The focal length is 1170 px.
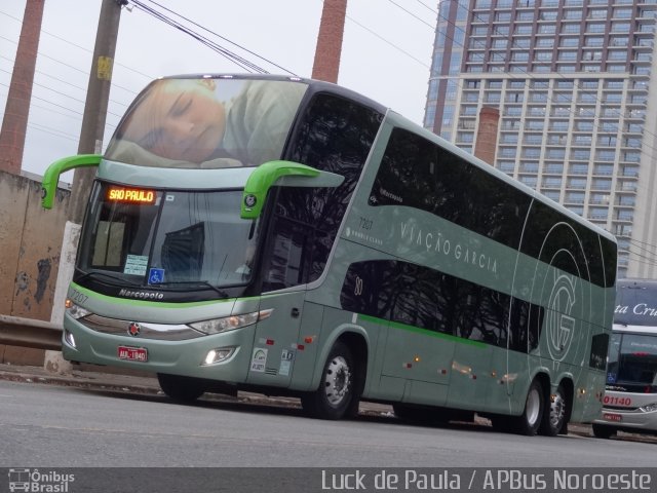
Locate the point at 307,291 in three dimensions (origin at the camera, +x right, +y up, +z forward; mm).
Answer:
(-259, -549, 14375)

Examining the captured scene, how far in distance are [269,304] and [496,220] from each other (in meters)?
6.13

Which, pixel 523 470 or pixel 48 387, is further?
pixel 48 387

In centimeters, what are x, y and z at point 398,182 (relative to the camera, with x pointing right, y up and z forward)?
(95, 87, 1580)

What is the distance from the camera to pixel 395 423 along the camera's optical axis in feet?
60.1

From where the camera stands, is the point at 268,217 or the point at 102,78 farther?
the point at 102,78

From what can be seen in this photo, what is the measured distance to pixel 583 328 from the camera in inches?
889

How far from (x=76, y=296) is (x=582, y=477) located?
24.0ft

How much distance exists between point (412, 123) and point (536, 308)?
18.4 feet

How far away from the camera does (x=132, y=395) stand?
51.2 feet

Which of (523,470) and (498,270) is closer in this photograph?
(523,470)

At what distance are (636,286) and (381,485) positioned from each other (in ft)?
70.8

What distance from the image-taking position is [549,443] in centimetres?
1736

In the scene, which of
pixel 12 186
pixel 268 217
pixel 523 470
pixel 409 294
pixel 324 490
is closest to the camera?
pixel 324 490

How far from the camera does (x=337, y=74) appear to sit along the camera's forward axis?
44281mm

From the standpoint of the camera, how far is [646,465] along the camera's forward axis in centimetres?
1183

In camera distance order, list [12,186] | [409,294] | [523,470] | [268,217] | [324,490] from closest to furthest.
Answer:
[324,490] → [523,470] → [268,217] → [409,294] → [12,186]

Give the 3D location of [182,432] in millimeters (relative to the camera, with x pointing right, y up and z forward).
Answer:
(-1117, -1423, 8922)

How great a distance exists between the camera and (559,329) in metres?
21.6

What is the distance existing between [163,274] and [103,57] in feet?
19.3

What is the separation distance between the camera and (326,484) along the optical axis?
22.6 feet

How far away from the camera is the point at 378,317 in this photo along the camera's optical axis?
15.8m

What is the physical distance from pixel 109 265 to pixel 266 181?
2.60 metres
